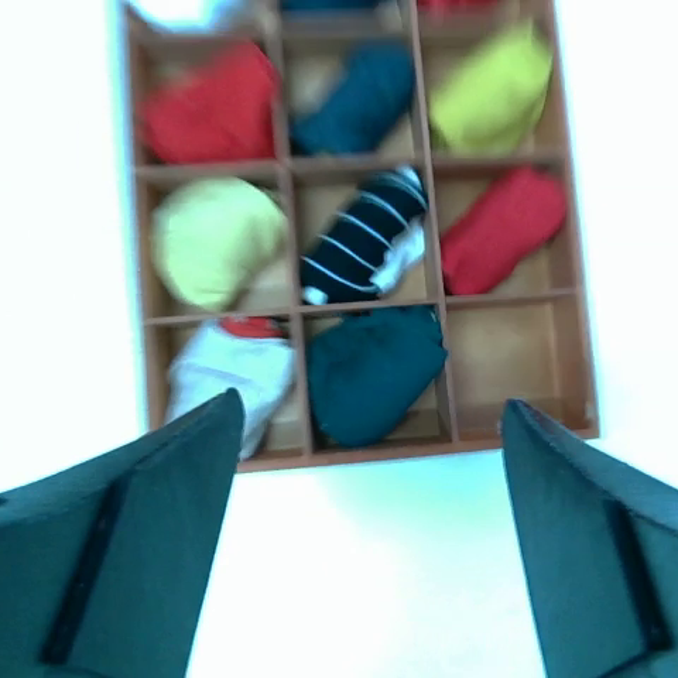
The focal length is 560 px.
Estimate the distance between the fingertips and the sock near 372,239.
Close to 189 mm.

